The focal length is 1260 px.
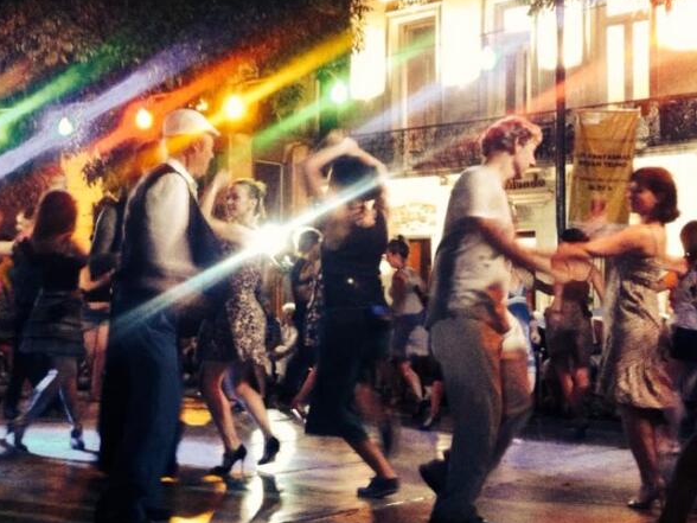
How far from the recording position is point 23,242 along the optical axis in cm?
901

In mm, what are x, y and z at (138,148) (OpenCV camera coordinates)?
(-1107, -593, 6669)

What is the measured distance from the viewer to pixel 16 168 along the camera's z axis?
87.0 feet

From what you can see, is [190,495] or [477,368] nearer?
[477,368]

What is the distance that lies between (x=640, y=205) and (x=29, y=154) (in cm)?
2068

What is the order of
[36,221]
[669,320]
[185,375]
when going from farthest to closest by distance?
[185,375] → [669,320] → [36,221]

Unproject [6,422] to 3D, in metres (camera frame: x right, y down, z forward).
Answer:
(-2.84, 1.34, 10.56)

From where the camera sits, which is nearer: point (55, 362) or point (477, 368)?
point (477, 368)

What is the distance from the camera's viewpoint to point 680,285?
10.2 metres

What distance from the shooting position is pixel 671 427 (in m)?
8.38

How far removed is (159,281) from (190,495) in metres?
1.68

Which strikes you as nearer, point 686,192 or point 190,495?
point 190,495

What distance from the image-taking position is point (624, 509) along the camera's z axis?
6.75 metres

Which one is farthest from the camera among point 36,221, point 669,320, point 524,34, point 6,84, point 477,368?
point 524,34

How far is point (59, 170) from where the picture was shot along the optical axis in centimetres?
2731

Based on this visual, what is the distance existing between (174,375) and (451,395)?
50.9 inches

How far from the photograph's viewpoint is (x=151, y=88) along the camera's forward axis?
22358 millimetres

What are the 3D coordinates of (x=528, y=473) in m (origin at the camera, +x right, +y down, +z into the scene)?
(1.17, 1.38, 8.17)

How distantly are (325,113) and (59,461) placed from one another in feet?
40.6

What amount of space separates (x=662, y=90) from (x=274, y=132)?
11999 mm

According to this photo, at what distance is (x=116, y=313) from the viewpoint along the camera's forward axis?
19.5ft

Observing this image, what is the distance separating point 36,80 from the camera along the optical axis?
22100 mm

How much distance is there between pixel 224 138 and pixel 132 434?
2769cm
